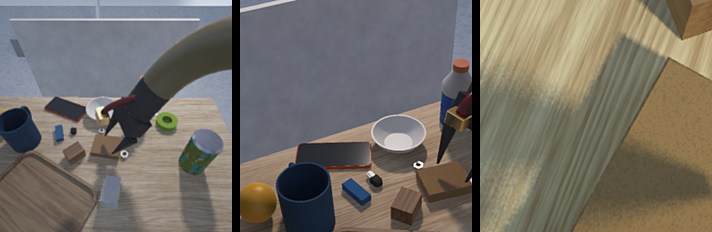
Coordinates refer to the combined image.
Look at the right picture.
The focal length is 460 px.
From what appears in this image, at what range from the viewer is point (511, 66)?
162 mm

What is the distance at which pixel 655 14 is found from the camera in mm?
161

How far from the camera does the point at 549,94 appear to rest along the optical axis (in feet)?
0.523

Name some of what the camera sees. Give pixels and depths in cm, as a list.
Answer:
- box [692, 223]: 12.9 cm

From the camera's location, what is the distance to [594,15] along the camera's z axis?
163mm

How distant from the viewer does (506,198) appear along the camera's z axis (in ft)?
0.508

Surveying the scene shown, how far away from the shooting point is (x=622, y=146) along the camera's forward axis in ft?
0.441
